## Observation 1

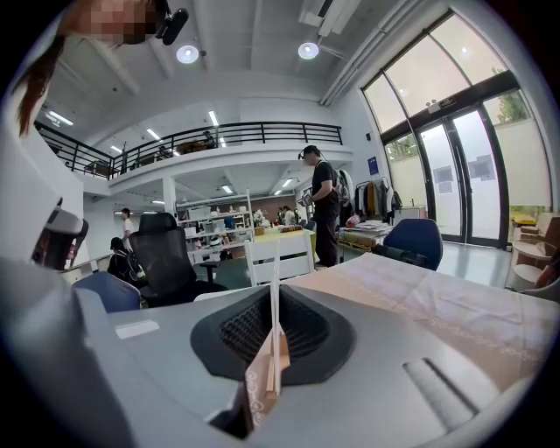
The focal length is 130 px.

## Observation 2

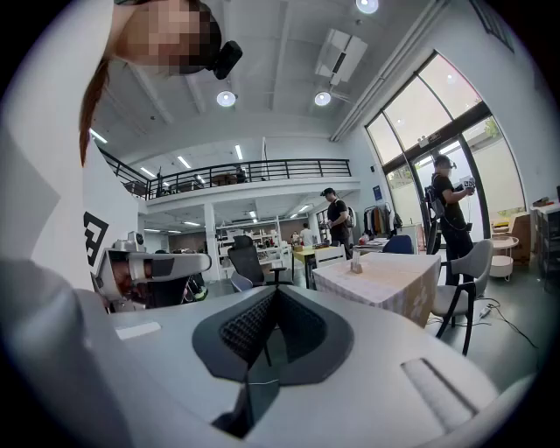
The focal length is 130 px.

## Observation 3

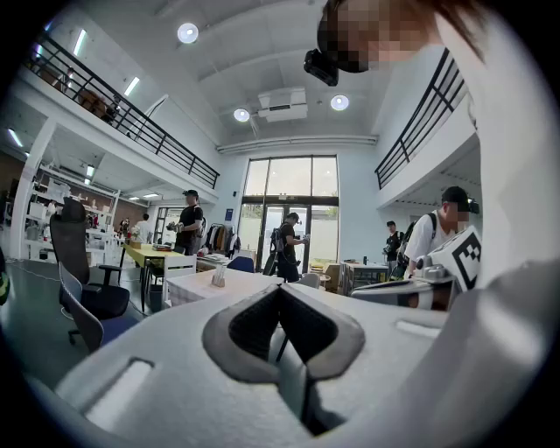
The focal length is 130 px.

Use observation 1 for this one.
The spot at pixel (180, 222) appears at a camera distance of 2.95 metres.
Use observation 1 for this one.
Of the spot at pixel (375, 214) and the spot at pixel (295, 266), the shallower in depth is the spot at pixel (295, 266).
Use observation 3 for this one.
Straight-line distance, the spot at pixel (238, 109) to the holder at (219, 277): 4.73 metres.
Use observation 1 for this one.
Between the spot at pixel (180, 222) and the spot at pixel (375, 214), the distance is 4.94 metres.
